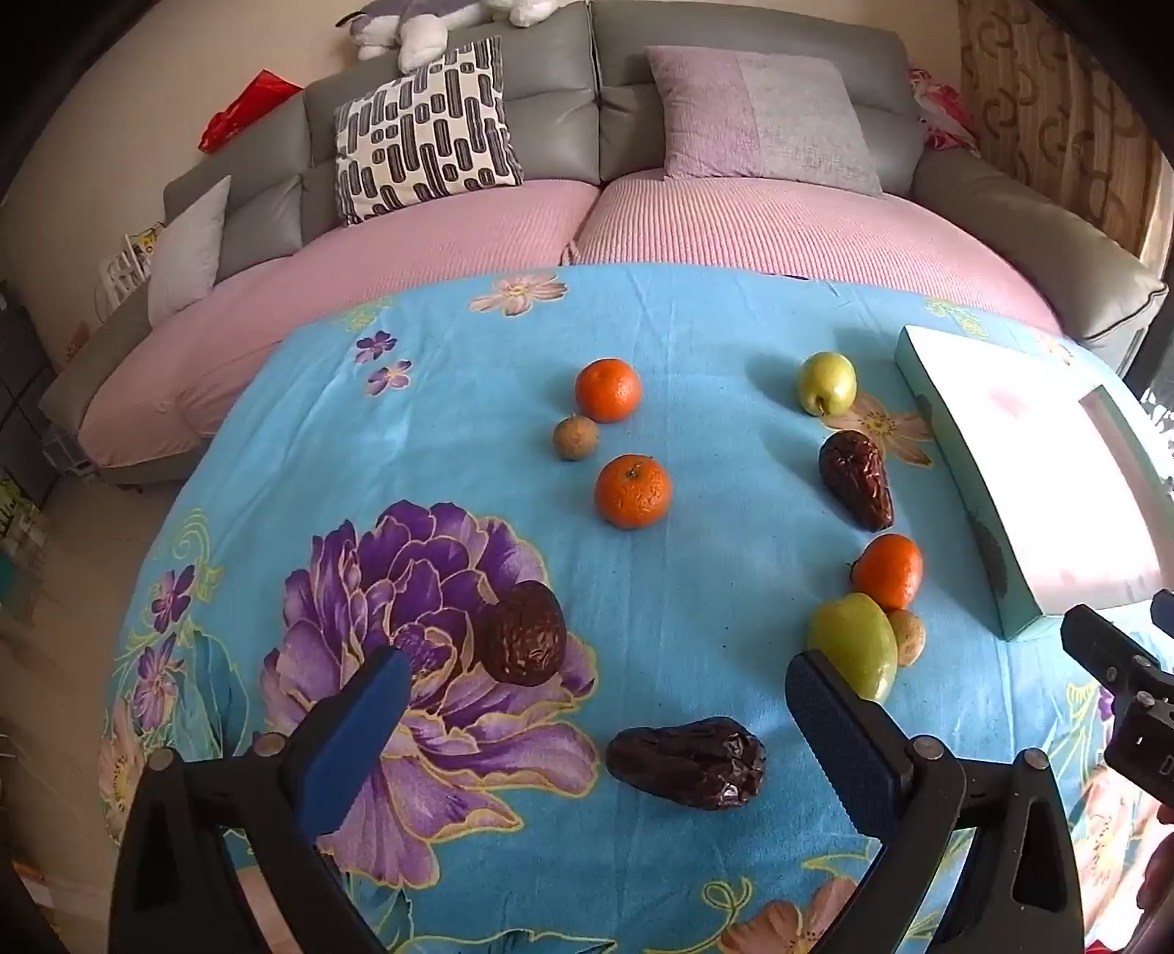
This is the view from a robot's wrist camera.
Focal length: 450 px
If the camera were pointing due north, would the brown fruit at (523, 627) be east or west of the green fruit at (850, 630)?

west

Starting above the green fruit at (850, 630), does the gripper need to move right in the image to reach the brown fruit at (523, 627)?

no

Turning the camera which way, right or left, would succeed in moving the blue floral cloth at (381, 485) toward the centre of the frame?

left

With pixel x increasing to the right, is the image centre's x minus the blue floral cloth at (381, 485)'s x-coordinate positive or negative?

positive

